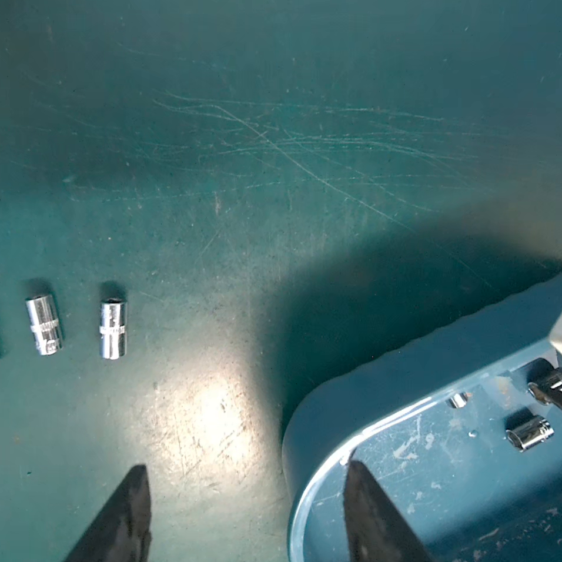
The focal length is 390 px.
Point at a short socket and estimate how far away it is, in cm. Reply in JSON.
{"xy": [111, 327], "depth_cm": 18.7}
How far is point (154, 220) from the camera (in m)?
0.192
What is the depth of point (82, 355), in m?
0.196
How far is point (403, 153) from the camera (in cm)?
20.6
